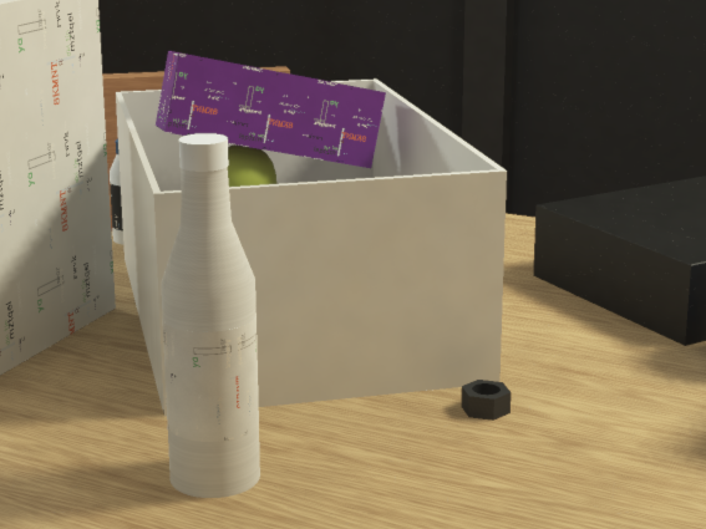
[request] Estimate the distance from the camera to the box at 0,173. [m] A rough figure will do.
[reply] 1.02
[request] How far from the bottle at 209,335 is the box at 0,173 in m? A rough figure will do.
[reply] 0.29
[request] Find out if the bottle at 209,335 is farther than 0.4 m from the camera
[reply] Yes.
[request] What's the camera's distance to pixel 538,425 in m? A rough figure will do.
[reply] 0.97
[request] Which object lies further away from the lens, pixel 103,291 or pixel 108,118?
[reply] pixel 108,118
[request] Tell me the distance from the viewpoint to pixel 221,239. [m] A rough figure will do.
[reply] 0.83
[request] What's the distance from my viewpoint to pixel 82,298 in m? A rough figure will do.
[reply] 1.15
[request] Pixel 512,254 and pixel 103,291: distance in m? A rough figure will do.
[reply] 0.42
